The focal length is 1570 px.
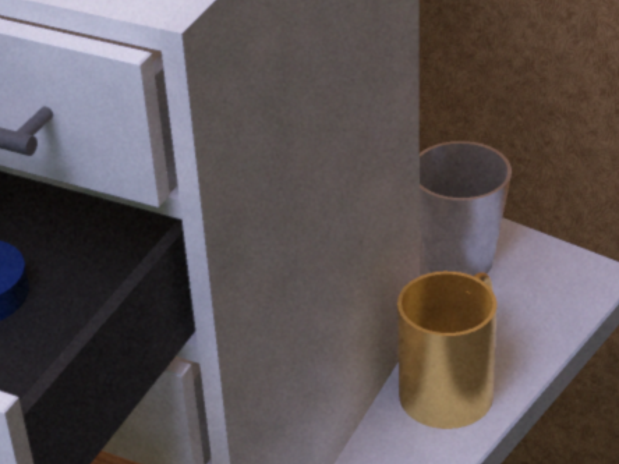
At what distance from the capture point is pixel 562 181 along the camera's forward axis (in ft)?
5.61

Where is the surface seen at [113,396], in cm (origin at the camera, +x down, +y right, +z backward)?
(9.0, -10.8, -85.9)

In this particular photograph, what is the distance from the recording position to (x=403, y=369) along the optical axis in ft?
3.85

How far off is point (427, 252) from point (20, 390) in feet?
1.64

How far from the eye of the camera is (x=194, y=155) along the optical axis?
2.727 feet

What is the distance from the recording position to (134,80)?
802 mm

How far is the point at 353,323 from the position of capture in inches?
44.25

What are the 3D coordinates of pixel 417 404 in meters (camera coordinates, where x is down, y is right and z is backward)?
(0.130, 0.081, -1.178)

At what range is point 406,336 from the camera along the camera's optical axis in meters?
1.15

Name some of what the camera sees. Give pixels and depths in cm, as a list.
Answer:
- cup (462, 220): 126.4 cm
- mug (446, 362): 114.0 cm

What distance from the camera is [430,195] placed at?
125.8cm

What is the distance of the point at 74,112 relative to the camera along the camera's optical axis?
836 mm
